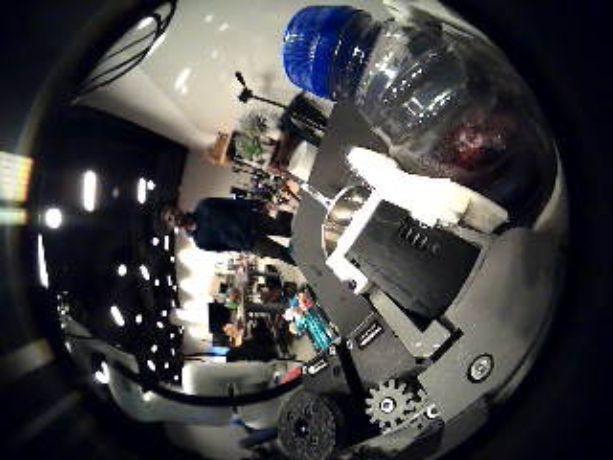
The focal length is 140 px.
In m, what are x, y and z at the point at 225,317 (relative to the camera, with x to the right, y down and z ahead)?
(-1.141, 1.286, 1.726)

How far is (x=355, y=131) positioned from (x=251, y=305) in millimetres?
2288

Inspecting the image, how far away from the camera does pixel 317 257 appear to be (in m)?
0.503

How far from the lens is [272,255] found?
139.2 centimetres

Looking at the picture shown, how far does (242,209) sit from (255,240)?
0.306 metres

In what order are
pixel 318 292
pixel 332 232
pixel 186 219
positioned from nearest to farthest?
pixel 332 232
pixel 318 292
pixel 186 219

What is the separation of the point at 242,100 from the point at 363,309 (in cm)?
127.4

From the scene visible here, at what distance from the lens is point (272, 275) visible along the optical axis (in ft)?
9.216

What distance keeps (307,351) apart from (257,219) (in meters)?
1.763

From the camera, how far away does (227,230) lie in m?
1.198

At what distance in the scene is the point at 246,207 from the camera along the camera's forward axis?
4.238ft

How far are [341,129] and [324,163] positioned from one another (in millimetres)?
165

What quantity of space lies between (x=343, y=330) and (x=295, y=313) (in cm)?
123.7

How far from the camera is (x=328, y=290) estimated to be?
16.31 inches

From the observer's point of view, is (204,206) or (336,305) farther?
(204,206)

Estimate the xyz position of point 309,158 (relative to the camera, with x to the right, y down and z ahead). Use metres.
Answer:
(0.028, -0.524, 1.074)

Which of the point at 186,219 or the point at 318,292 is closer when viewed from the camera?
the point at 318,292

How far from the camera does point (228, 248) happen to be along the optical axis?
1.305 meters

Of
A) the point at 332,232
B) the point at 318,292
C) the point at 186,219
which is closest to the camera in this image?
the point at 332,232

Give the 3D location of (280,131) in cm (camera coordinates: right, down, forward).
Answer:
(-23.8, -90.7, 124.9)

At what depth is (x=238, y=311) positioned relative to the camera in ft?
5.390

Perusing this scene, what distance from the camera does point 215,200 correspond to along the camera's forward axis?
3.909 ft
